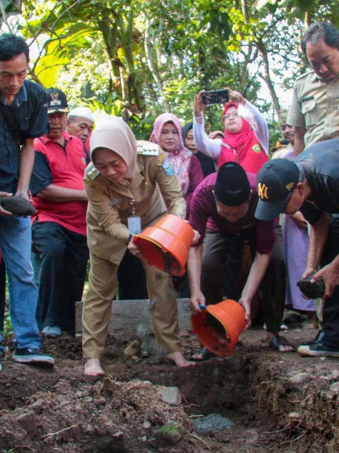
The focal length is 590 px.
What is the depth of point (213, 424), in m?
4.02
